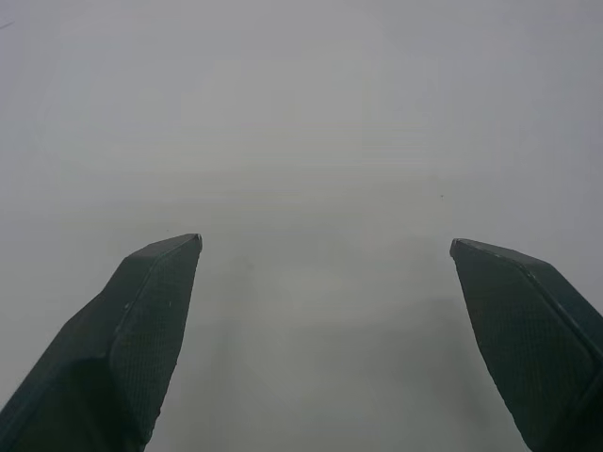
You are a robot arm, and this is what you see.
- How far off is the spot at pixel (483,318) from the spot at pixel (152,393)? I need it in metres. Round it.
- ~0.07m
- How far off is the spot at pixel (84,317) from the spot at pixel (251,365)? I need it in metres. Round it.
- ~0.05m
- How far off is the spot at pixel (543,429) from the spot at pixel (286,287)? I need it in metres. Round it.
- ~0.07m
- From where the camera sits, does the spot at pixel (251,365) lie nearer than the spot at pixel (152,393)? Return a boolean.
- False
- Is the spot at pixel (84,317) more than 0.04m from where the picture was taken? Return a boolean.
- True
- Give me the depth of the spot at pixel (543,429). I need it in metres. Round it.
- ~0.06m
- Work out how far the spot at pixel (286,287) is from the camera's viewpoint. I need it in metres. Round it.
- ~0.11m
